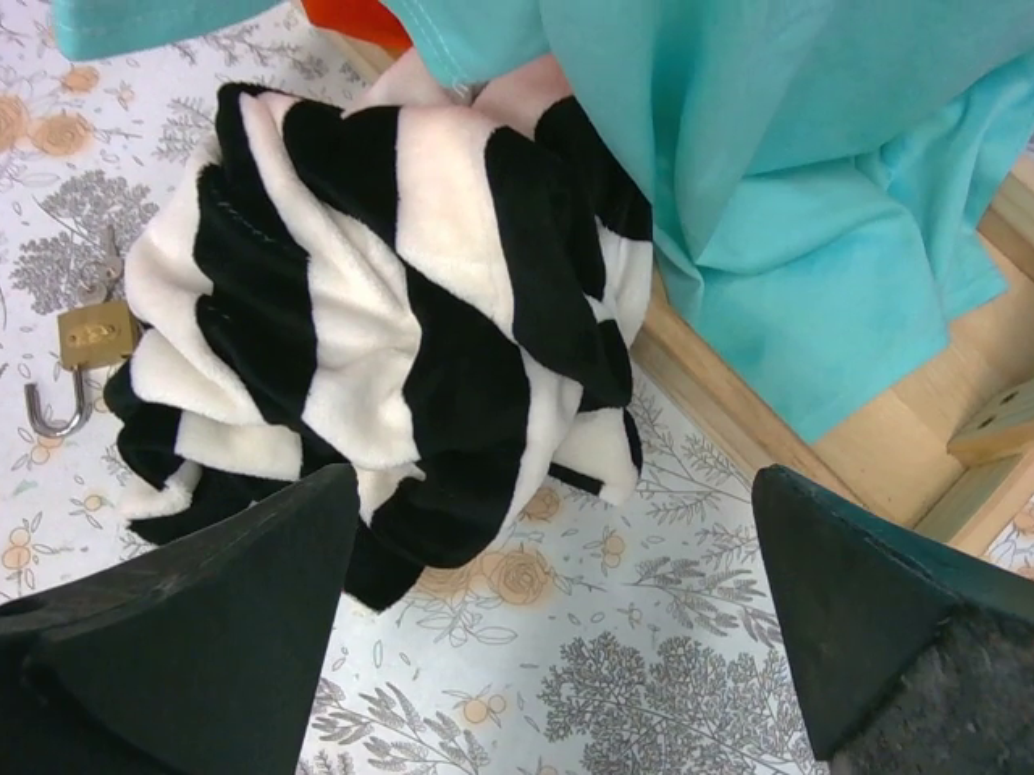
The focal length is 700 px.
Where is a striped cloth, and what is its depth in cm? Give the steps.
Pixel: (353, 323)
Opposite edges: (126, 292), (633, 377)
Span in the image = sqrt((633 - 126)**2 + (377 - 292)**2) = 514 px
Actual span ~ 23.3 cm
Distance = focal length * actual span / span in the image = 700 * 23.3 / 514 = 31.7 cm
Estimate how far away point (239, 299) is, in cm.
30.4
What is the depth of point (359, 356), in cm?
31.3
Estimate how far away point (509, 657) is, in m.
0.348
